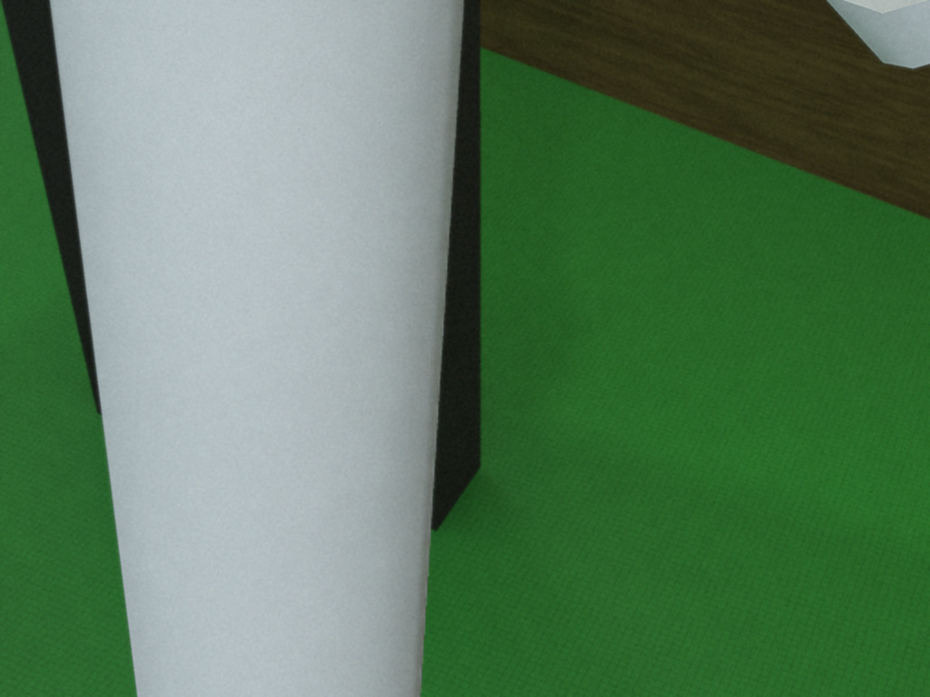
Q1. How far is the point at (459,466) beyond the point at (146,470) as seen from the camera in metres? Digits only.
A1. 1.86

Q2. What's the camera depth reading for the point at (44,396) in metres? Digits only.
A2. 2.35

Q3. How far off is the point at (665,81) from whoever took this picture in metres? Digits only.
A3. 3.05

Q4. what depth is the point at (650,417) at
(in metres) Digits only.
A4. 2.29

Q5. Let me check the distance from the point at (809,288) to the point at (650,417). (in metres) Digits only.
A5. 0.50

